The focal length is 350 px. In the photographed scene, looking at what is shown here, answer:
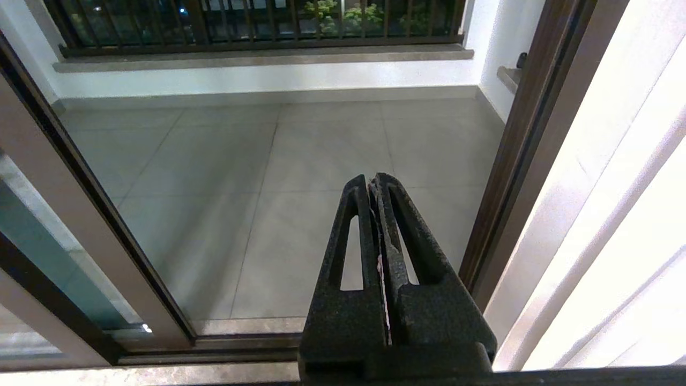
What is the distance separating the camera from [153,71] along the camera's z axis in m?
1.881

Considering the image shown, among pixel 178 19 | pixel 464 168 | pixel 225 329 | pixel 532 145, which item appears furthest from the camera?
pixel 178 19

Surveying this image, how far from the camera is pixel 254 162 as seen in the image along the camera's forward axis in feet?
4.823

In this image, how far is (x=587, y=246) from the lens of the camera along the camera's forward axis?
0.525 m

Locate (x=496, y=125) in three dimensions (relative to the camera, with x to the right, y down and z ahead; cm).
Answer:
(69.9, -32.8, 158.5)

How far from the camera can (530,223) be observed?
62.8 cm

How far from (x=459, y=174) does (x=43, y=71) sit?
216.7 centimetres

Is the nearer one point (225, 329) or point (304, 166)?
point (225, 329)

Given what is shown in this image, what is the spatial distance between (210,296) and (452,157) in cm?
105.0

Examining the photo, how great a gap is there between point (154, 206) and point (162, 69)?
0.958 metres

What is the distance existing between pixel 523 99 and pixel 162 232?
1212mm

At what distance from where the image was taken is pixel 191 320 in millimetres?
1020

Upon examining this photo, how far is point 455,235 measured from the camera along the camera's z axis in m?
1.177

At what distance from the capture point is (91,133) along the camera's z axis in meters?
1.677

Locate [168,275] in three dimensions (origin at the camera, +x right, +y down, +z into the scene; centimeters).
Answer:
(-58.1, 25.8, 113.0)

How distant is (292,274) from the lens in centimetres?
110.5

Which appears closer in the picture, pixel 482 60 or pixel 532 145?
pixel 532 145

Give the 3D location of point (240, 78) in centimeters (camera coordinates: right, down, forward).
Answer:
(-58.1, -65.9, 191.7)

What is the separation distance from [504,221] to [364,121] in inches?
41.60

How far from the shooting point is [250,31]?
6.470ft

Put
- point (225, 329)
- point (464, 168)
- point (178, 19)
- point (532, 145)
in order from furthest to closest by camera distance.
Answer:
point (178, 19) > point (464, 168) > point (225, 329) > point (532, 145)

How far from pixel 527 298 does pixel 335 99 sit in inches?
52.55

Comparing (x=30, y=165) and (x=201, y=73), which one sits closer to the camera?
(x=30, y=165)
